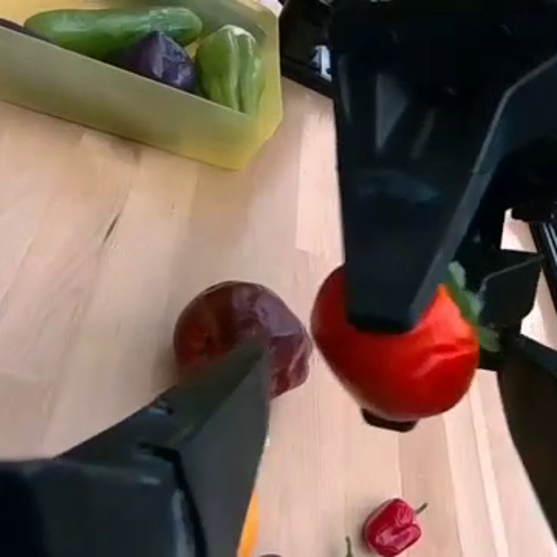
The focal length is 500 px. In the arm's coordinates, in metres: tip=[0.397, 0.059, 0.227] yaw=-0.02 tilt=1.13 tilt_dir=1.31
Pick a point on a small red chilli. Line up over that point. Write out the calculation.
Small red chilli: pixel (389, 525)
Spot straight below the gripper: (376, 365)
Gap right in the picture ≈ 0.140 m
Gap up in the picture ≈ 0.034 m, ignoring height (the point only appears below the landing spot because of the viewpoint)
Picture right, in the arm's axes = (cos(yaw), sin(yaw)) = (cos(-0.02), sin(-0.02)) = (1.000, -0.020)
Picture up, in the arm's axes = (-sin(yaw), cos(yaw)) = (0.020, 1.000)
Move = gap right * picture right + gap up * picture up = 0.140 * (1.000, -0.020) + 0.034 * (0.020, 1.000) = (0.141, 0.031) m
Goal = tip + move = (0.397, 0.059) + (0.141, 0.031) = (0.538, 0.090) m
Distance to move = sqrt(0.141^2 + 0.031^2) = 0.144 m
Lined up already (within 0.02 m)? 0.144 >= 0.02, so no
